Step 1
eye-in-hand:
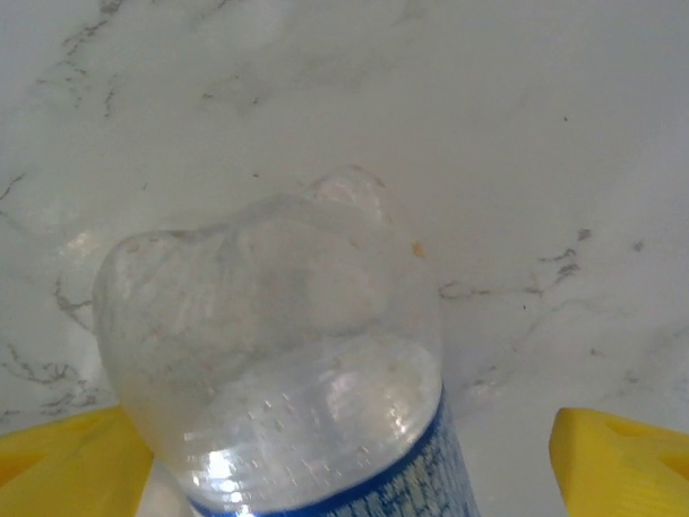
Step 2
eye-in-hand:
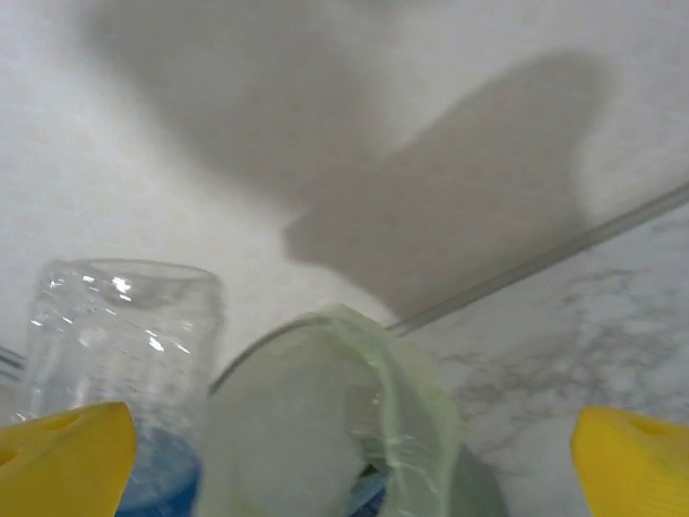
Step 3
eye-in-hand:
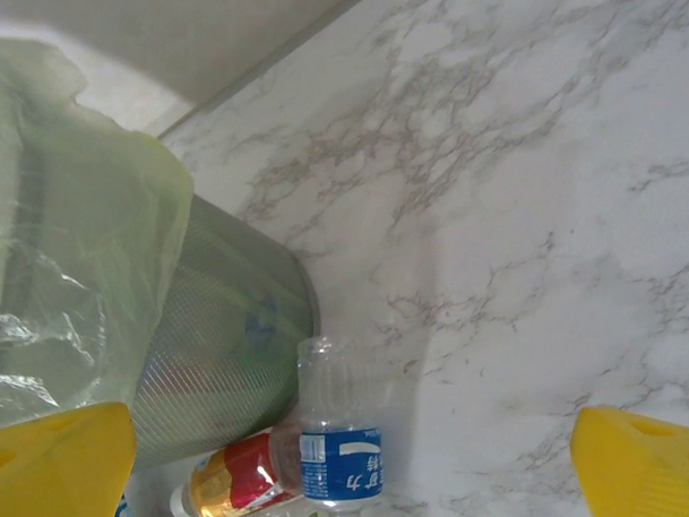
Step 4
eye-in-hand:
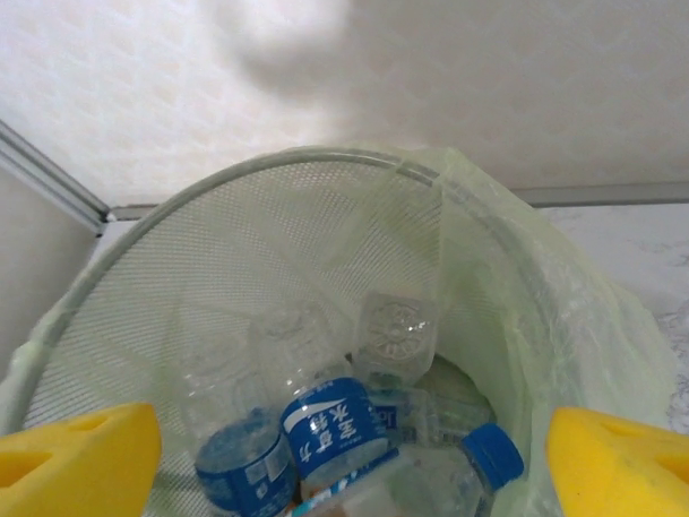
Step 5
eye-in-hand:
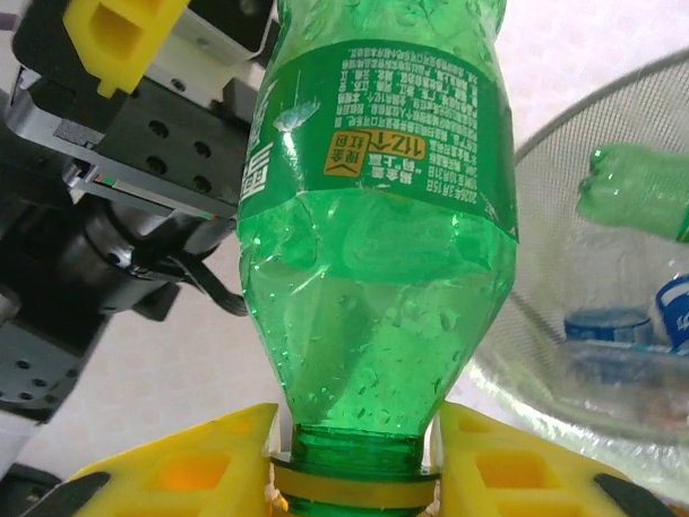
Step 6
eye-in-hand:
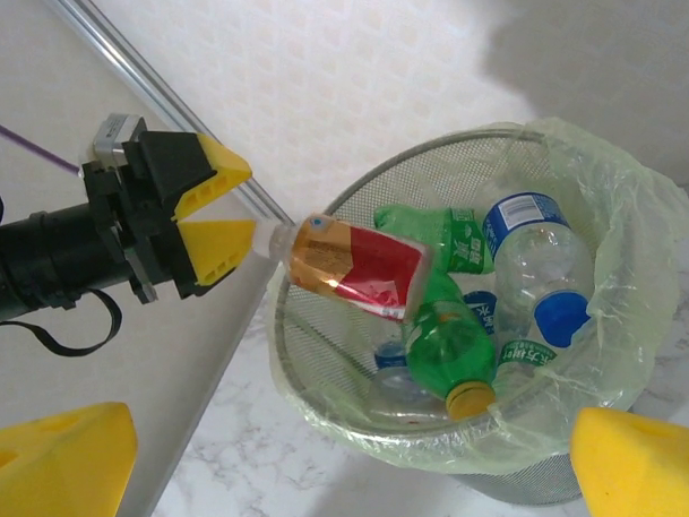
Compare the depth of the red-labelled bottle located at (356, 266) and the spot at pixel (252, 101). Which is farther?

spot at pixel (252, 101)

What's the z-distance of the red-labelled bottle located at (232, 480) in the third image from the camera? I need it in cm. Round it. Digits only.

36

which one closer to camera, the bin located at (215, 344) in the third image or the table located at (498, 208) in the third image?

bin

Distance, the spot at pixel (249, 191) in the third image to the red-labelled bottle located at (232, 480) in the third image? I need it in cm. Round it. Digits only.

30

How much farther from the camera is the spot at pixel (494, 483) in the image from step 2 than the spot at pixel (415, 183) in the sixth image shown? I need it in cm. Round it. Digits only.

8

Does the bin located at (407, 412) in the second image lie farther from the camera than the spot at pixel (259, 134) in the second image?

No.

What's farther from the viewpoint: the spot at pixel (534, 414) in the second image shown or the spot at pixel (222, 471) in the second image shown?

spot at pixel (534, 414) in the second image shown

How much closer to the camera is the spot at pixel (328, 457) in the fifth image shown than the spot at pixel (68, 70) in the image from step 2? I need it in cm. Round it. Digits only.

39

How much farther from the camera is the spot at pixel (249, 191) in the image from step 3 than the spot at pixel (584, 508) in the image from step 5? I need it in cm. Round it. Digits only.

45

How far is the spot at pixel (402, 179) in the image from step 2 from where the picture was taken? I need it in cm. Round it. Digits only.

58

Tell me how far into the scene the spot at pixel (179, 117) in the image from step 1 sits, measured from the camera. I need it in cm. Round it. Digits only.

11

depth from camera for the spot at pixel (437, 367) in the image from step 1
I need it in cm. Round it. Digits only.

13

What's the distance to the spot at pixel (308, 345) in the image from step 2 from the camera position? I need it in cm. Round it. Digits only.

46

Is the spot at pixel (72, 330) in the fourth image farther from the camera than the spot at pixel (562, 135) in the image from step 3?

No.

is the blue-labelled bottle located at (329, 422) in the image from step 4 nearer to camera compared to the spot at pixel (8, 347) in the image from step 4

Yes.

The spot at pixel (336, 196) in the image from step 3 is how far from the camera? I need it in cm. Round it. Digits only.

45

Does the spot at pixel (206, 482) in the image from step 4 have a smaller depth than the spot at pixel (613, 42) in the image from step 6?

Yes.

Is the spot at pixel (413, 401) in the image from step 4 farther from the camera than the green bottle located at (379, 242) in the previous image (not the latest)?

Yes.

